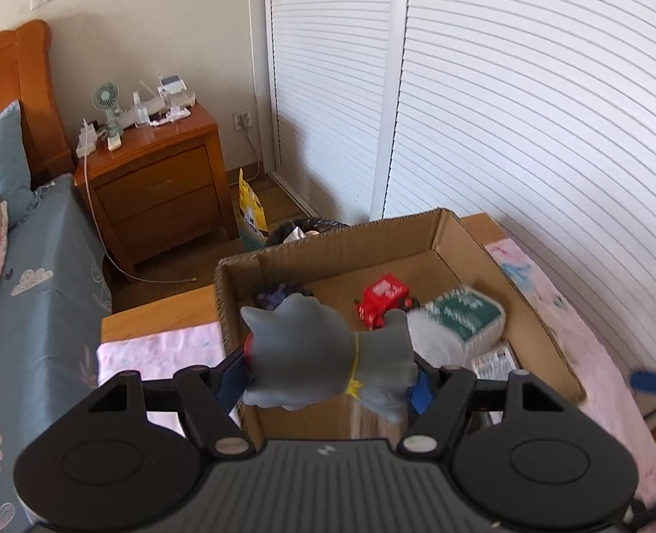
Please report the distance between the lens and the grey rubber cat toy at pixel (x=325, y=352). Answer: 11.7 cm
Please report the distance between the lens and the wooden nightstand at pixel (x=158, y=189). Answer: 87.1 cm
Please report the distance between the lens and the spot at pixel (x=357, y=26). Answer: 61.7 cm
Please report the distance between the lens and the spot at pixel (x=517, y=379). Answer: 8.3 cm
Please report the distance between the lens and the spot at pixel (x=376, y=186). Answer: 81.8 cm
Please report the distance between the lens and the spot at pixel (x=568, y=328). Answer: 29.8 cm
